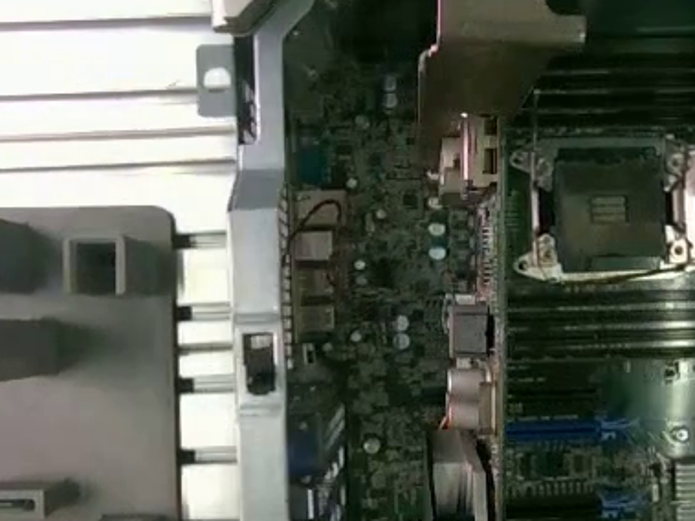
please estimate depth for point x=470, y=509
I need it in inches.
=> 5.1 inches
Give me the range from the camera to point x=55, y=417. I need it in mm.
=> 406 millimeters
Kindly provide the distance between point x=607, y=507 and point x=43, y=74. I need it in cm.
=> 38.7 centimeters
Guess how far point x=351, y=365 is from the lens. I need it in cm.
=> 38.0 centimeters
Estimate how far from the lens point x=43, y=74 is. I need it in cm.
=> 42.9 centimeters
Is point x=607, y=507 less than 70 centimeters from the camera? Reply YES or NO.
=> YES
